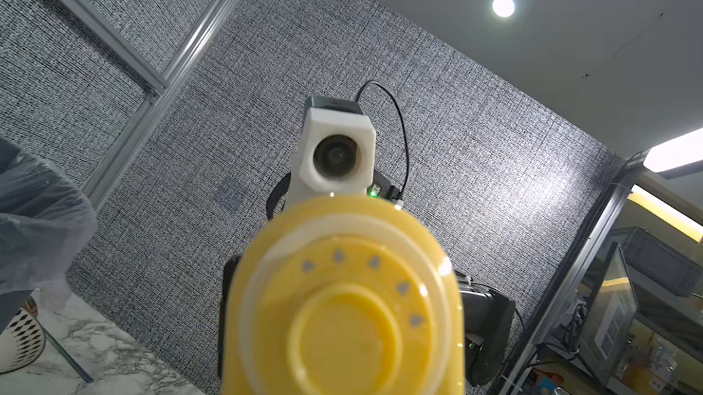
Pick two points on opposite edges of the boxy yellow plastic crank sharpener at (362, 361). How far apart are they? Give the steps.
Physical size ~ 4.7 cm
Endpoints: (224, 361), (462, 361)
Size in the image = 462 - 224 = 238 px
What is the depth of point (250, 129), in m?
0.815
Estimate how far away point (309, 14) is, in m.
0.832
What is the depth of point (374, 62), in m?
0.814
